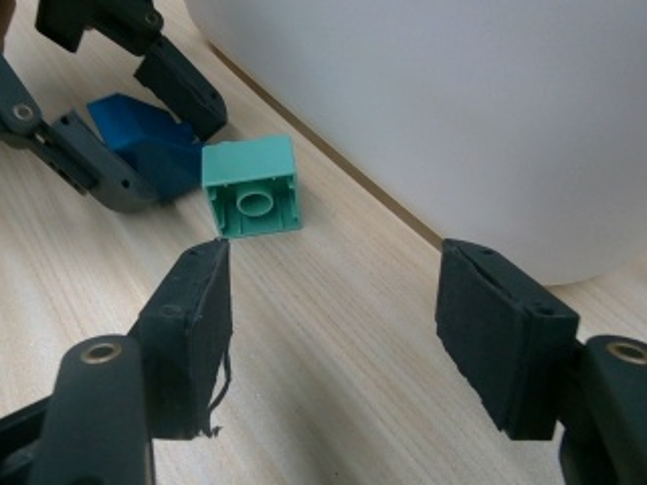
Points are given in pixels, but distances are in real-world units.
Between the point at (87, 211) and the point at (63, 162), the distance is 39 millimetres.
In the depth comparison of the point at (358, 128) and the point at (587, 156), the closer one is the point at (587, 156).
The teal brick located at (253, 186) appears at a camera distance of 152 millimetres.
